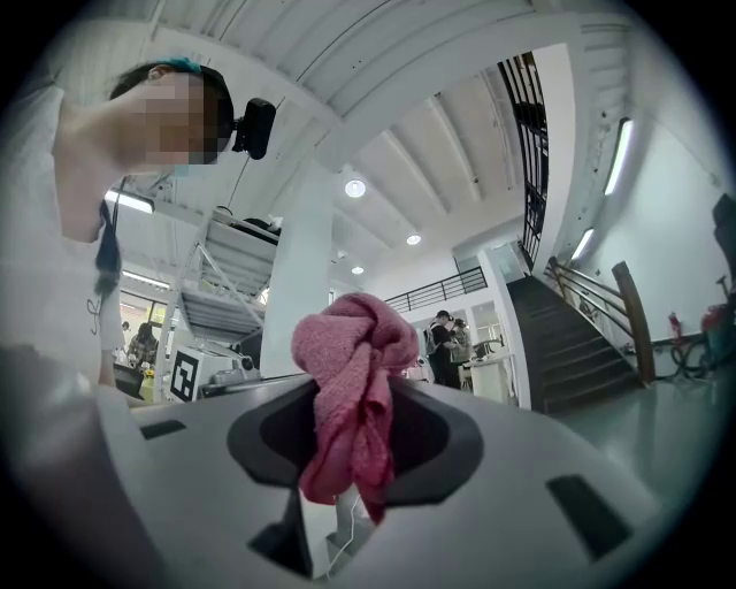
The point at (378, 185) appears at a camera distance of 5.15 m.
The point at (396, 252) sits 7.85 m from the camera.
The depth of the point at (436, 251) is 6.71 m.
The direct distance between the point at (436, 251) and the point at (243, 207) works out to 6.73 m.
Comparing the point at (339, 364) and the point at (243, 207), the more distant object is the point at (243, 207).
